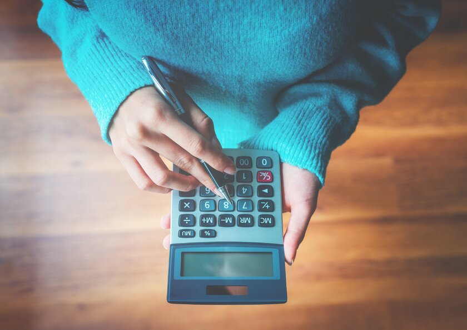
Q: What is the longest measurement of the pen near (184, 118)?
A: 0.133 meters.
Q: What would you say the width of the calculator is?
A: 0.102 meters.
Q: Let me check the distance from the calculator near (230, 236) to the gray calculator casing near (230, 242).
A: 0.005 meters.
Q: Edge to edge, how wide is the gray calculator casing?
A: 0.106 meters.
Q: In this picture, how far from the camera is the calculator?
A: 0.406 meters.
Q: What's the depth to the gray calculator casing?
A: 0.404 meters.
